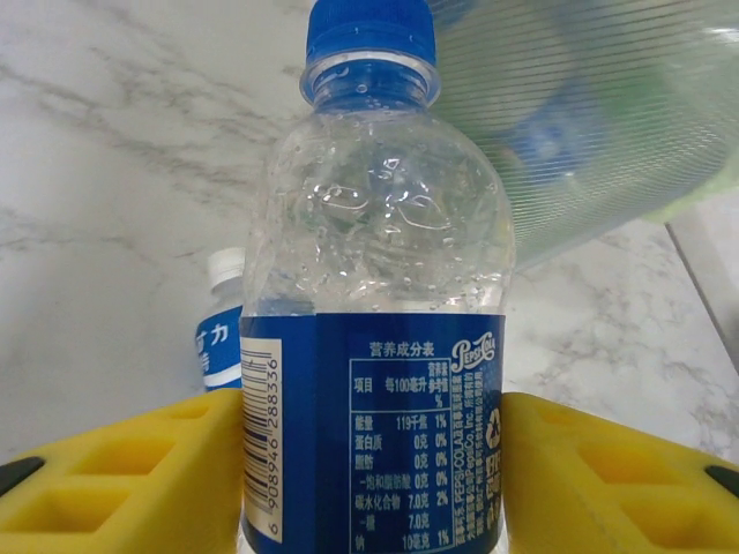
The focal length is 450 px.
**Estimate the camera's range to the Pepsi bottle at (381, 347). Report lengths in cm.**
7.1

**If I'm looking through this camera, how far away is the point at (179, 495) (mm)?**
62

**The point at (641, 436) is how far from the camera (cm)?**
7.2

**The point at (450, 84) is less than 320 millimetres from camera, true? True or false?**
True.

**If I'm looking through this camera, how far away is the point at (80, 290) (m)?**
0.270

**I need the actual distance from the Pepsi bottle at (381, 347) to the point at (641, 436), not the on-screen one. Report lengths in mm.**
44

